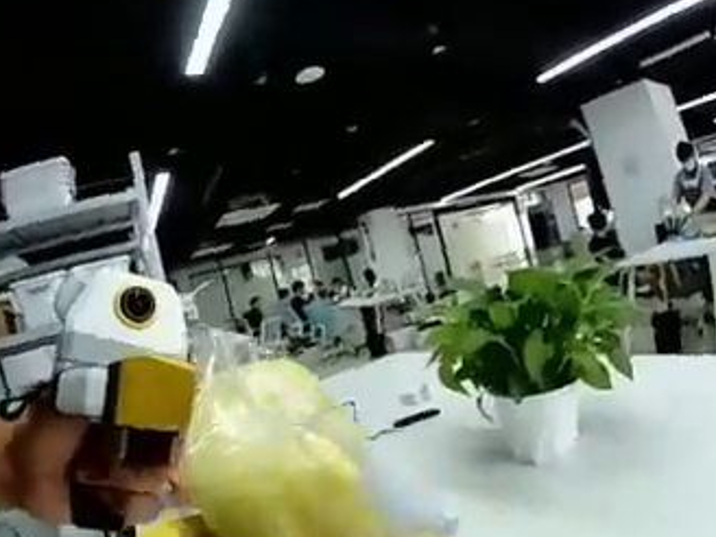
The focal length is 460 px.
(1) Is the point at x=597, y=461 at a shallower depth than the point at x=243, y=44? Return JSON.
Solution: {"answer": true}
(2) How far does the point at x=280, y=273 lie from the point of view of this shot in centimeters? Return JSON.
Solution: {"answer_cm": 594.2}
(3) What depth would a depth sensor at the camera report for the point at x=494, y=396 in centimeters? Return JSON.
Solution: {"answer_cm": 70.5}
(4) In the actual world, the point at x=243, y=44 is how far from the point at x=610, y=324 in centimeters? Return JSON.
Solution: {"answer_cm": 287.7}
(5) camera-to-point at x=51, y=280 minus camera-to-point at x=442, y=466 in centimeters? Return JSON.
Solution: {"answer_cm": 104.4}
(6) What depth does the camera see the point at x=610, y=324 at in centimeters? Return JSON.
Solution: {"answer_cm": 63.4}
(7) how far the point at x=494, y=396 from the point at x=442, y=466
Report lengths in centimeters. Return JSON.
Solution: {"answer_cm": 18.0}
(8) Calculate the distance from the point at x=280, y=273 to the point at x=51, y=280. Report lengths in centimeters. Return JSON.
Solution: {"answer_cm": 414.5}
